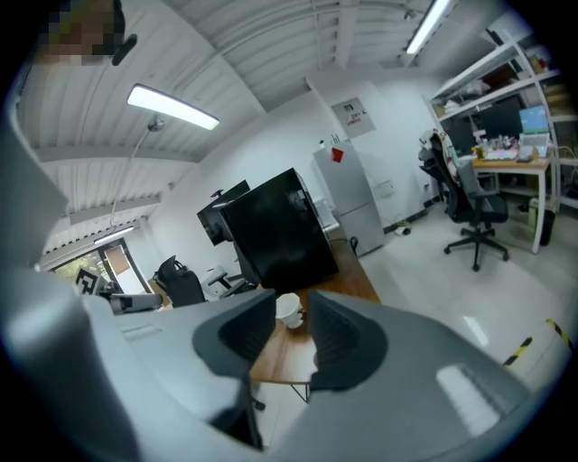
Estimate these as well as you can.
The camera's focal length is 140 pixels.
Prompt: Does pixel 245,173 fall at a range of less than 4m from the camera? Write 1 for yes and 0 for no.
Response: 1

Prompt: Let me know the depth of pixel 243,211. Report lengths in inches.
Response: Approximately 21.0in.

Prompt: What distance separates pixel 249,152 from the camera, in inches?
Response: It's 84.2in away.

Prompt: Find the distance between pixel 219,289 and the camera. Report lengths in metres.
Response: Its depth is about 2.516m.

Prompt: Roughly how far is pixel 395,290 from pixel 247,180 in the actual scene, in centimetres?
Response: About 255.3cm.

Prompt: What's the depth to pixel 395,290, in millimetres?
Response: Approximately 1008mm.

